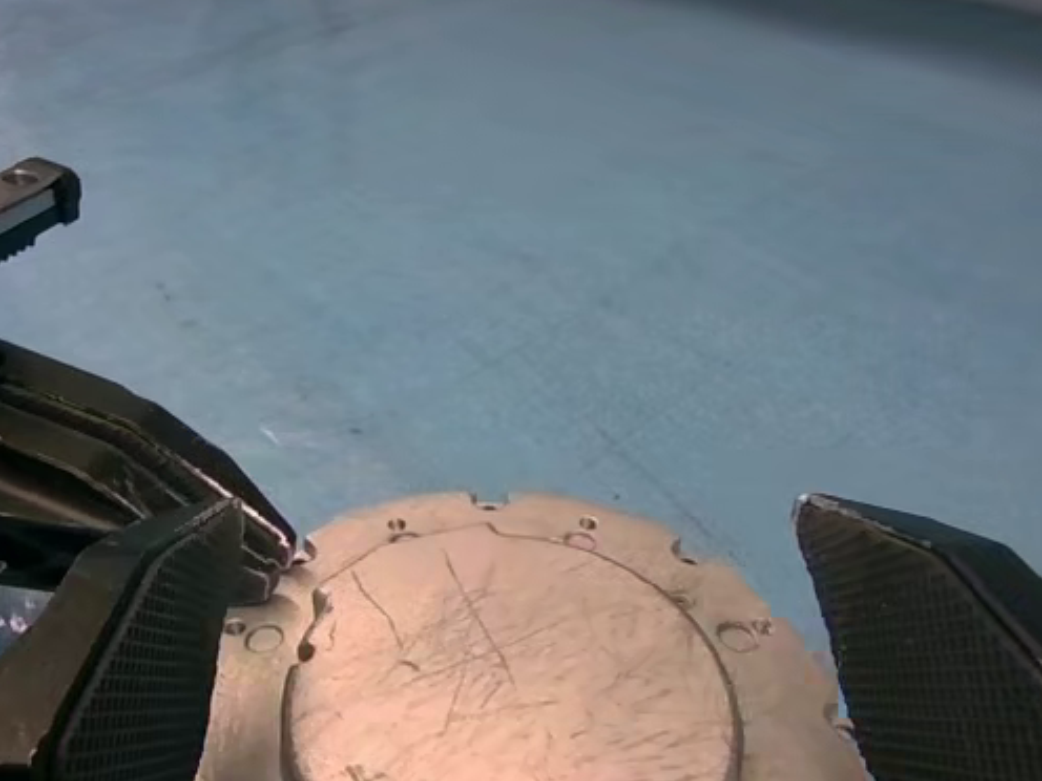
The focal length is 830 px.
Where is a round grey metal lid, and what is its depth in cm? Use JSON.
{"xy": [511, 731], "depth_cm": 9.3}
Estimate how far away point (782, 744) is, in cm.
9.5
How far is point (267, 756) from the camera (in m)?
0.10
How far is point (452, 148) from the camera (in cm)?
37.9
